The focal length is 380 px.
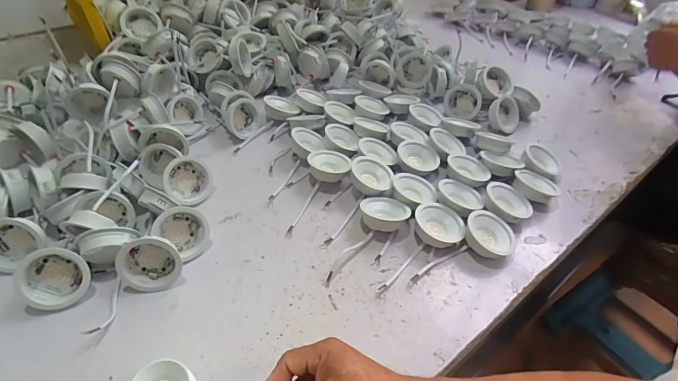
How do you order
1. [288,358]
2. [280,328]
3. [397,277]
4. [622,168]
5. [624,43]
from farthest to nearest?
1. [624,43]
2. [622,168]
3. [397,277]
4. [280,328]
5. [288,358]

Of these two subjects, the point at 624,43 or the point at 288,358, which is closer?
the point at 288,358

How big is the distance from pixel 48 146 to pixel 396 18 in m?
0.752

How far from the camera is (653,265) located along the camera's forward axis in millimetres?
883

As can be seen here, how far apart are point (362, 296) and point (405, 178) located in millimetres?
208

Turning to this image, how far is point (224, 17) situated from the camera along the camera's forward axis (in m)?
0.820

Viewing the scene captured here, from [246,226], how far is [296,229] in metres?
0.073

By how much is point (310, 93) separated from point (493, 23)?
24.90 inches

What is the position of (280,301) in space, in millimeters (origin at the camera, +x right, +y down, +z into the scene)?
(-71, 137, 464)

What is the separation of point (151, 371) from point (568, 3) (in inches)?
57.95

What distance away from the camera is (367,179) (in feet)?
1.965

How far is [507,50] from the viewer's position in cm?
100.0

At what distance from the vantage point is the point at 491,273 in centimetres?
50.2

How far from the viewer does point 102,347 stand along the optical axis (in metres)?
0.417

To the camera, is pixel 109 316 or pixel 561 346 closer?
pixel 109 316

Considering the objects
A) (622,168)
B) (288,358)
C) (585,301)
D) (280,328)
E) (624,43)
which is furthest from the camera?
(585,301)

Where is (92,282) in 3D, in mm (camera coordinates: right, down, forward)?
(-308, 115, 474)

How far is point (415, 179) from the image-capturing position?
596 mm

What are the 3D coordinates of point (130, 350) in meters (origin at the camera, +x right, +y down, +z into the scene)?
(-0.228, 0.176, 0.416)

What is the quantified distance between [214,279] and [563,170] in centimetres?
57.1

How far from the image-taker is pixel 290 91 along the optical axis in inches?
32.08

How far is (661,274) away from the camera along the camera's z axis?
2.877 ft

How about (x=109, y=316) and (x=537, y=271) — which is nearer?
(x=109, y=316)
